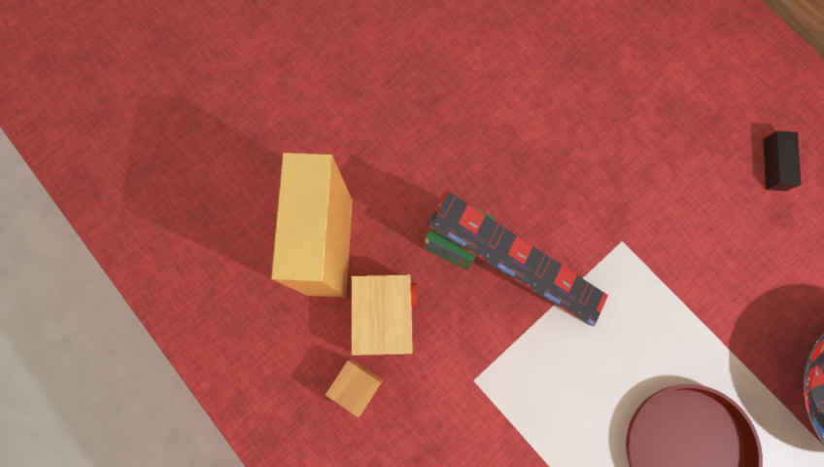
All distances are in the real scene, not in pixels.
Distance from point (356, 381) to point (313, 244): 0.189 metres
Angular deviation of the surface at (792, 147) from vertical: 90°
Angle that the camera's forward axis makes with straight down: 11°
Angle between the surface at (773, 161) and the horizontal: 89°
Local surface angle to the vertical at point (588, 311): 65°
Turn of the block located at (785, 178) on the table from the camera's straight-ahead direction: 7°
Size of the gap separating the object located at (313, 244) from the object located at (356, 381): 0.075 metres
